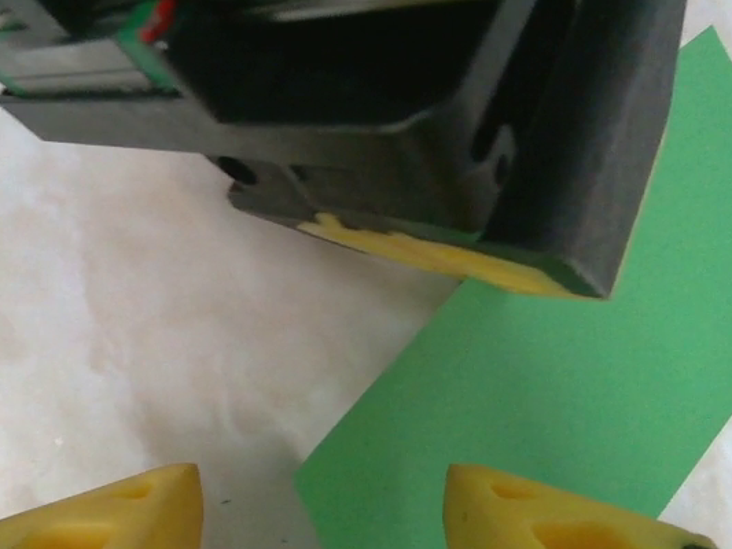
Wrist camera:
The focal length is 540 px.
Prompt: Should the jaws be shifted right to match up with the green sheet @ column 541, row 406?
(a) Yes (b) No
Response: (a)

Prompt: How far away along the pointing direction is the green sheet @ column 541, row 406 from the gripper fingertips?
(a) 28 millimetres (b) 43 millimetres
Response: (b)

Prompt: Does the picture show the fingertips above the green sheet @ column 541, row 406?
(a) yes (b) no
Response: (b)

